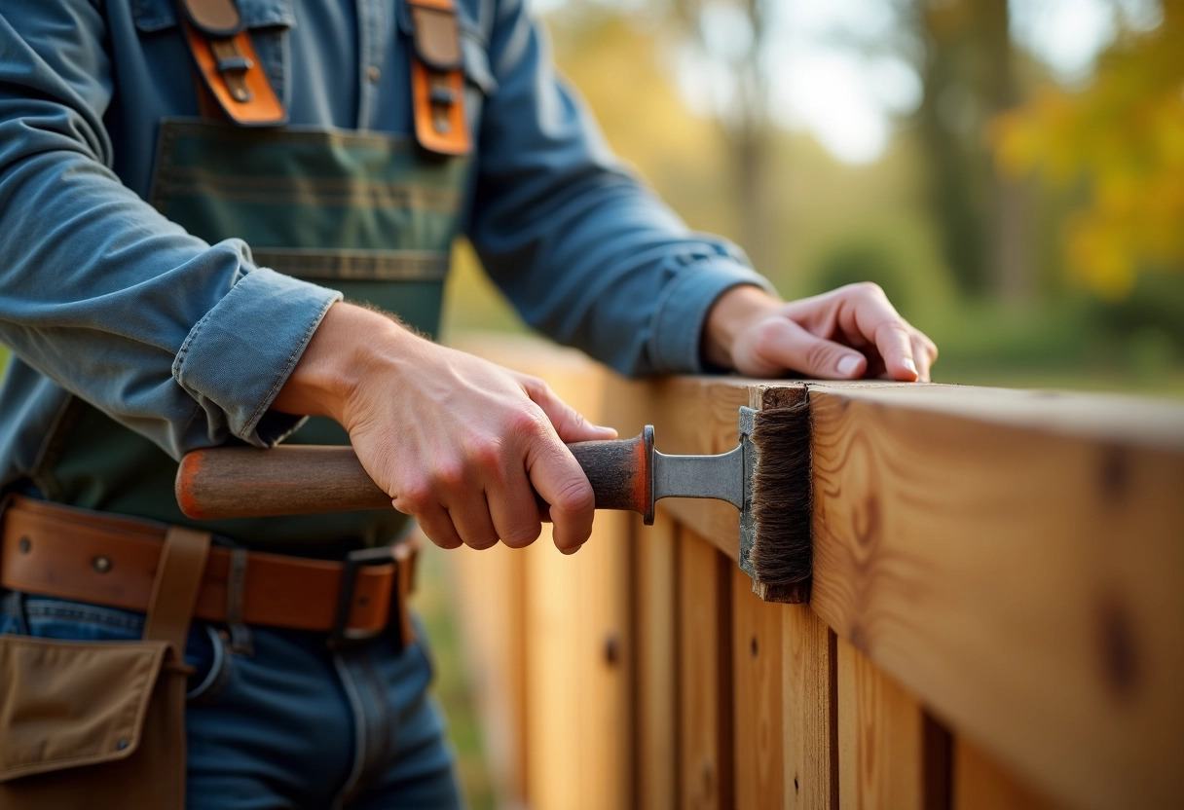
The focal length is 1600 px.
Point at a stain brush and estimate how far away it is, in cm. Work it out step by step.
Position in the image: (603, 461)
Endpoints: (176, 476), (806, 496)
Span in pixels = √((806 - 176)² + (496 - 476)²) = 630 px
Actual span ≈ 30.6 cm
Depth = focal length · actual span / span in pixels = 1600 · 30.6 / 630 = 77.7 cm
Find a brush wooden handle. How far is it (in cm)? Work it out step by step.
Position in the image: (357, 489)
Endpoints: (176, 486), (652, 471)
Span in pixels = √((652 - 176)² + (486 - 471)²) = 476 px
Actual span ≈ 23.8 cm
Depth = focal length · actual span / span in pixels = 1600 · 23.8 / 476 = 80.0 cm
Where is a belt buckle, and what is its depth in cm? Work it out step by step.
Position in the image: (349, 598)
Endpoints: (359, 644), (377, 546)
Span in pixels = √((377 - 359)² + (644 - 546)²) = 100 px
Actual span ≈ 6.3 cm
Depth = focal length · actual span / span in pixels = 1600 · 6.3 / 100 = 100.8 cm
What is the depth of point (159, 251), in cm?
79.7
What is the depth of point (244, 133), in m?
0.959
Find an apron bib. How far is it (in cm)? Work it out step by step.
Position in the image: (296, 234)
Endpoints: (147, 514), (374, 134)
Span in pixels = √((374 - 147)² + (514 - 134)²) = 443 px
Actual span ≈ 27.3 cm
Depth = focal length · actual span / span in pixels = 1600 · 27.3 / 443 = 98.6 cm
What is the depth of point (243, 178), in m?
0.968
